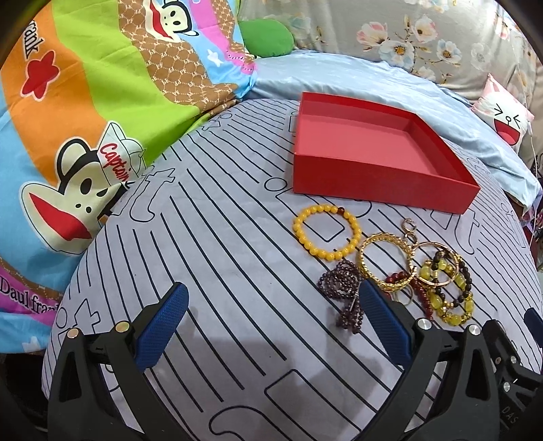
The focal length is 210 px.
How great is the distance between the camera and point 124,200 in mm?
222

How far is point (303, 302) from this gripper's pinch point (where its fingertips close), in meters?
0.04

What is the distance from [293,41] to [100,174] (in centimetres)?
123.7

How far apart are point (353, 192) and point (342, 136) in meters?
0.16

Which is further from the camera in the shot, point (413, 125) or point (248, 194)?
point (413, 125)

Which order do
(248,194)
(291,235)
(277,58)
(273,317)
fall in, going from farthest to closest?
(277,58) → (248,194) → (291,235) → (273,317)

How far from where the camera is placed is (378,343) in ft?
0.40

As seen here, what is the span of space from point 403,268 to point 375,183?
0.09 meters

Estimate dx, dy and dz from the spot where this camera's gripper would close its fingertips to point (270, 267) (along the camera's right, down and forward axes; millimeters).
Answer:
(0, 4, 40)

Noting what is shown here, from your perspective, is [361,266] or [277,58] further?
[277,58]

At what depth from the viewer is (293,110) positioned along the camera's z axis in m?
0.39

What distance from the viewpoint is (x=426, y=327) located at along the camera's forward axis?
0.06 meters

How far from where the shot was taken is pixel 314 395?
0.335ft

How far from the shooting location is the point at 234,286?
0.16 metres

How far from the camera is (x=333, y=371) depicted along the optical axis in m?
0.11

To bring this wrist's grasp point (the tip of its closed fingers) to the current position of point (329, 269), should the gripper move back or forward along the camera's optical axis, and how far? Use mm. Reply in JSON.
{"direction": "forward", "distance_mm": 37}

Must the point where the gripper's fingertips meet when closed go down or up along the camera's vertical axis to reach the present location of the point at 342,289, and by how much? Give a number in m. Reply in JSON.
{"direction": "down", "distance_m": 0.019}

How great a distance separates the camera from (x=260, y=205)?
0.21m

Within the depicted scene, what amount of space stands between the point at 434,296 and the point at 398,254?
0.185ft

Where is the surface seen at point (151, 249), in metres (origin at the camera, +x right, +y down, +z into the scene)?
(-0.118, 0.028, 0.180)

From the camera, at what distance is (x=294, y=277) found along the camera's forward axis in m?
0.16

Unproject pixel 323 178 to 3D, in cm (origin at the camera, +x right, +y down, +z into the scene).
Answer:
(5.1, -4.1, 19.9)

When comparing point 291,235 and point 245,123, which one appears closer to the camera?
point 291,235

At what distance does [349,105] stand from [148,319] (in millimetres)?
422

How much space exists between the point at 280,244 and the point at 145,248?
0.14m

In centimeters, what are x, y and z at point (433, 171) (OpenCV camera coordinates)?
(26.0, -7.9, 25.5)

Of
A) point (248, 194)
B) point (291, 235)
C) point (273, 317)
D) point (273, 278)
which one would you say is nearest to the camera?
point (273, 317)
